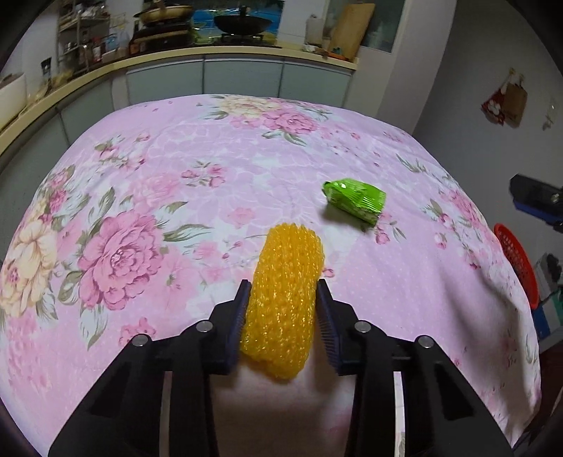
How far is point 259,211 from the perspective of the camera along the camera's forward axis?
166mm

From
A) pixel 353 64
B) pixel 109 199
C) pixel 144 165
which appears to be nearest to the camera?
pixel 109 199

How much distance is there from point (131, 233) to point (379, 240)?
0.638 ft

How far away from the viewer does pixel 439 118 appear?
1525 millimetres

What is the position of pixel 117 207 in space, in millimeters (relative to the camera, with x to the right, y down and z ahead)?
(-135, -22, 142)

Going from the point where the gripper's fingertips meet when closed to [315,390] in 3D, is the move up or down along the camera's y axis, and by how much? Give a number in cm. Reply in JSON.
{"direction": "down", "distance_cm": 4.8}

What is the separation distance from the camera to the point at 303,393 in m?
0.090

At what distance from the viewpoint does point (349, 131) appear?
29.7 cm

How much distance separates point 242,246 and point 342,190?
0.083 m

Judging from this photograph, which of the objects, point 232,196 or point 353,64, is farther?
point 353,64

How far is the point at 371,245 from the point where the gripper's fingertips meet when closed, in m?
0.083

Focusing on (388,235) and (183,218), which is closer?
(183,218)

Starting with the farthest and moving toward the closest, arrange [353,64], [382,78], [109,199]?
[353,64], [382,78], [109,199]

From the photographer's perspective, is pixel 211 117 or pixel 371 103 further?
pixel 371 103

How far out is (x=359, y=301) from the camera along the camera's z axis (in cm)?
13.0

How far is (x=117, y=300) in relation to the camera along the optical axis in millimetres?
101

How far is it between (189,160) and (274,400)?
0.210m

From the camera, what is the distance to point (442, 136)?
5.120 ft

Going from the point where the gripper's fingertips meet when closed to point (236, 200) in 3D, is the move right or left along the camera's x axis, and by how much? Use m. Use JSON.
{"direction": "left", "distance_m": 0.035}

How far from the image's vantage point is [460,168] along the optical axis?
1.474 m

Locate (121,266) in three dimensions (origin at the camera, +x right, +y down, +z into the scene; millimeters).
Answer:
(-106, 22, 115)

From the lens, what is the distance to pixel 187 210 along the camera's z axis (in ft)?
0.507

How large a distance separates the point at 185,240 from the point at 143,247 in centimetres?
3.1

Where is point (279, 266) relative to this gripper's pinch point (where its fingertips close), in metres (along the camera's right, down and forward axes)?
(0.000, -0.019, -0.025)

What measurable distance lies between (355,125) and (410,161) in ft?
0.372

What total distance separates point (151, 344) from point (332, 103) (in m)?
1.236

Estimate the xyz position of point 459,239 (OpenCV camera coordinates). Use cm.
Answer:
(20.8, 0.6, 18.9)
